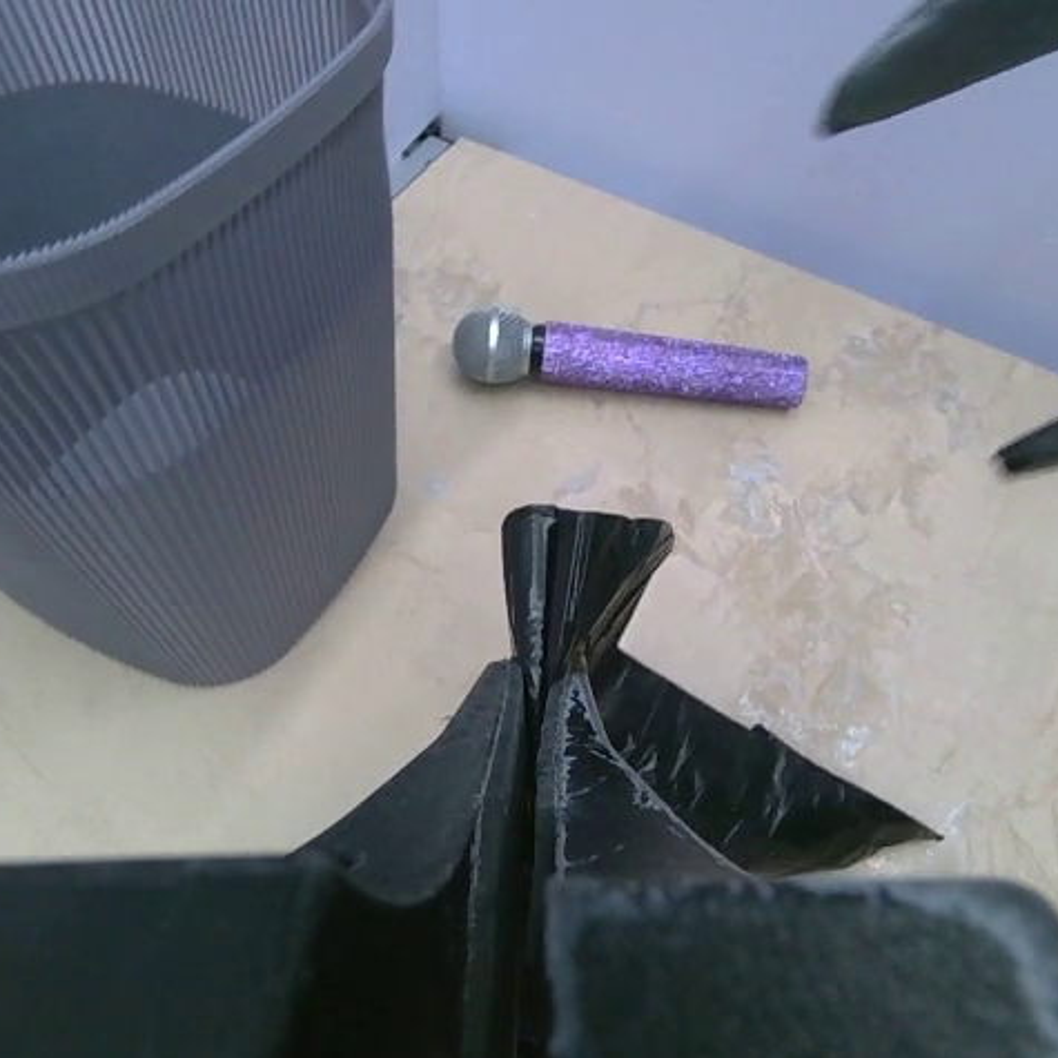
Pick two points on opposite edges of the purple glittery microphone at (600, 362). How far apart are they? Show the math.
Real size ~ 24.1 cm
Endpoints: (453, 339), (803, 394)
Apparent size = sqrt((803 - 453)**2 + (394 - 339)**2) = 354 px
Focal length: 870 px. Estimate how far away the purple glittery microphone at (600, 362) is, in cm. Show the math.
Distance from the camera = focal length * real size / apparent size = 870 * 24.1 / 354 = 59.2 cm
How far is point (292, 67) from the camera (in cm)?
37.9
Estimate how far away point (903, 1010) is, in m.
0.03
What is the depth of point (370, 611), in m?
0.50
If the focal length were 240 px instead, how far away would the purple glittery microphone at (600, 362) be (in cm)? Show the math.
Distance from the camera = focal length * real size / apparent size = 240 * 24.1 / 354 = 16.3 cm
